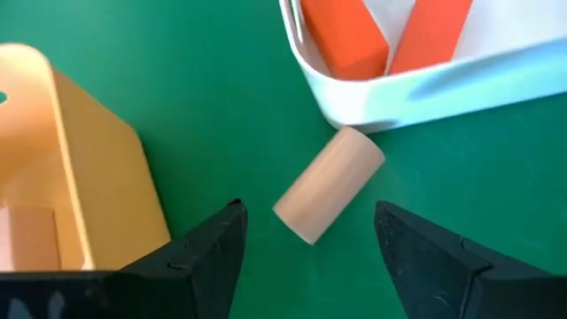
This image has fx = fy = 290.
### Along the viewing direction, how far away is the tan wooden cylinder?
It's 16.1 centimetres away.

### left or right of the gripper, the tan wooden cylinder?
Right.

